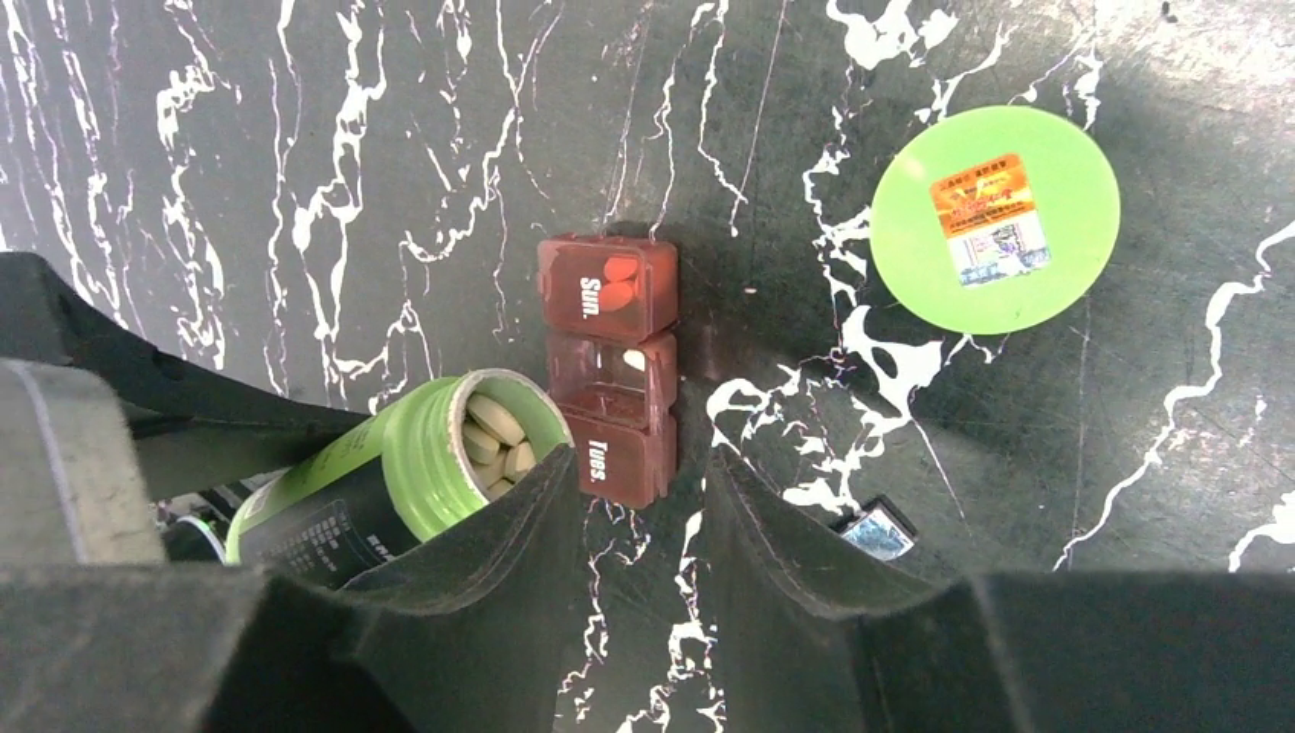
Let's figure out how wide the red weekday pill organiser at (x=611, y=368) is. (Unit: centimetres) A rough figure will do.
4 cm
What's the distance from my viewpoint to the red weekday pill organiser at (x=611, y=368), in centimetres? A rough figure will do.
21 cm
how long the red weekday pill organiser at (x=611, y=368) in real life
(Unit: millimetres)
86 mm
